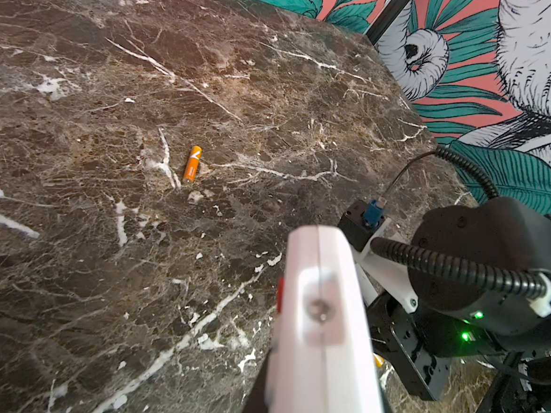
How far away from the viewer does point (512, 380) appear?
0.418 m

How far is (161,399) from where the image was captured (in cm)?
24.9

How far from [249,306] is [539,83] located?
28.30 inches

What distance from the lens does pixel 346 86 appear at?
615mm

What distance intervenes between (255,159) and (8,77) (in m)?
0.237

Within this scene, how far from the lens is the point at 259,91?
18.46 inches

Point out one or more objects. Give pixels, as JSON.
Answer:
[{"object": "remote control", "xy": [327, 348]}]

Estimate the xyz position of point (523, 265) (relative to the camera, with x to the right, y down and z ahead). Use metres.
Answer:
(0.117, 0.026, 0.138)

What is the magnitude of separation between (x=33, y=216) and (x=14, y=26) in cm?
19.5

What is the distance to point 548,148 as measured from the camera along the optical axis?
595 mm

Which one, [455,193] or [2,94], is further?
[455,193]

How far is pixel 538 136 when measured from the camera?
0.604m

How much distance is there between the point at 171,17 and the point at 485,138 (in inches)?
27.31

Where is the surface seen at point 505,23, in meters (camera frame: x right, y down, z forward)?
(0.508, -0.379, 0.615)

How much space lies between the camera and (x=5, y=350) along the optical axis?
0.742ft

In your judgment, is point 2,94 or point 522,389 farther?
point 522,389

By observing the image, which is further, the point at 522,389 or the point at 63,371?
the point at 522,389

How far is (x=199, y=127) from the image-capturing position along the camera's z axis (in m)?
0.383
